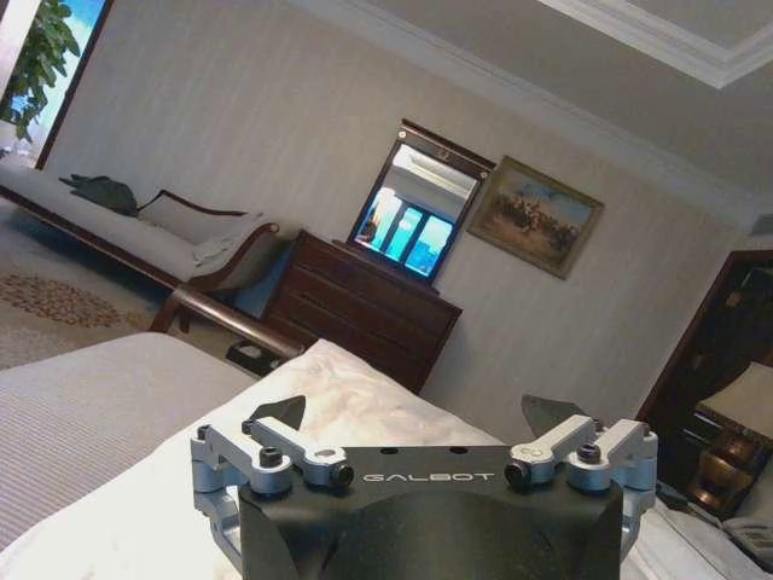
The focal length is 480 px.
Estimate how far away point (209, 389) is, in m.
1.298
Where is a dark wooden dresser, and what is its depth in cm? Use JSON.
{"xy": [336, 296], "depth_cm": 300.3}
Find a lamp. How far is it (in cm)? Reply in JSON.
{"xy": [731, 465], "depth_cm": 212.5}
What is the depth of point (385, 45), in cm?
333.6
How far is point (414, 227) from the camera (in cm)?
339.1
